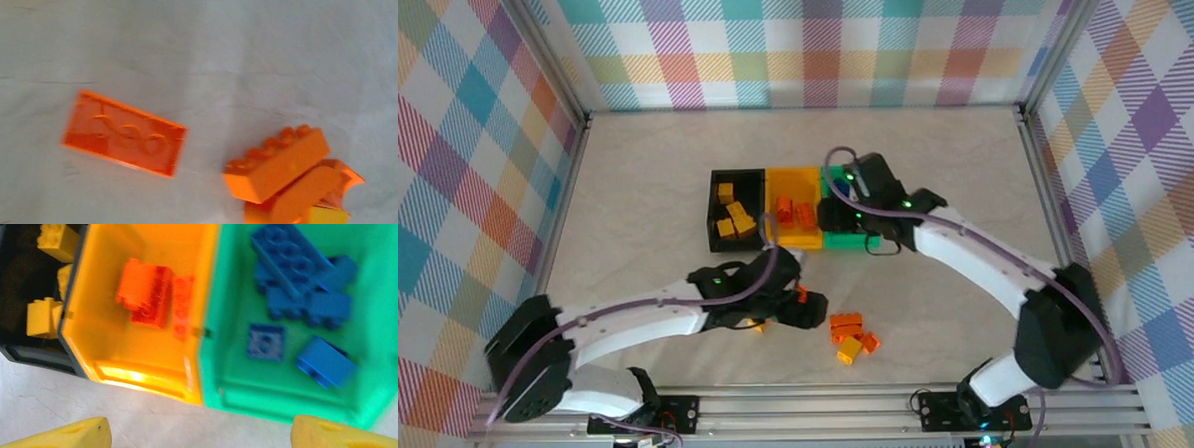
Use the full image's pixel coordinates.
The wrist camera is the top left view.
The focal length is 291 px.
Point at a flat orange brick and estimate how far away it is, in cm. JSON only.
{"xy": [122, 142], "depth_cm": 16.1}
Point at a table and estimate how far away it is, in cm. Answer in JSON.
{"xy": [269, 45], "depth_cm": 21.2}
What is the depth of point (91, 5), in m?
0.168
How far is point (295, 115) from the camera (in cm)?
21.8
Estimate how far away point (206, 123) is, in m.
0.192
